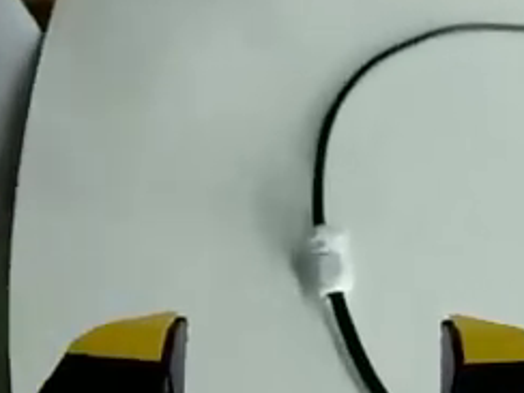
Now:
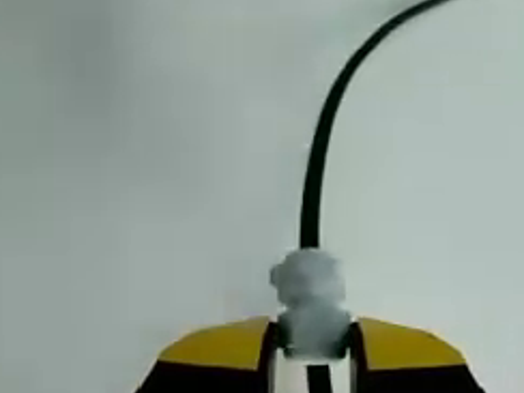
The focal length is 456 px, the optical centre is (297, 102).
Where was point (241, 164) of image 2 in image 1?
[277, 177]
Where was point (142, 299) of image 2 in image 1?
[213, 278]
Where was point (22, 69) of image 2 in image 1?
[82, 118]
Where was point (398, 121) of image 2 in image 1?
[392, 141]
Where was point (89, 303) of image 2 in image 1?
[167, 286]
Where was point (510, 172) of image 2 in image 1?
[485, 171]
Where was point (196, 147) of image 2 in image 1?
[240, 167]
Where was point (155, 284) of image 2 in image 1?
[222, 266]
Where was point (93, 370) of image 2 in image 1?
hidden
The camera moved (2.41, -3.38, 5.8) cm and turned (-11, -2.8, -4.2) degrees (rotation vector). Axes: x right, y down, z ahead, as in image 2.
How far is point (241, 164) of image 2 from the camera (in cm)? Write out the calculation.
Same point in image 1: (277, 177)
Lens distortion: small
Without the rotation = (277, 177) rotated by (11, 2.8, 4.2) degrees = (297, 88)
Shift in y = 88 − 164 = -76 px
Pixels from centre = 88 − 102 = -14 px
Depth = (focal length × move down − pixels from centre × move ahead) / shift = (456 × (-3.38) − (-14) × 5.8) / (-76) = (-1541.28 − (-81.2)) / (-76) = -1460.08 / (-76) = 19.2 cm
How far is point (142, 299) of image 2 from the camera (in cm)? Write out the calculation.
Same point in image 1: (213, 278)
Lens distortion: too large to triangulate
Estimated depth ≈ 15.0 cm
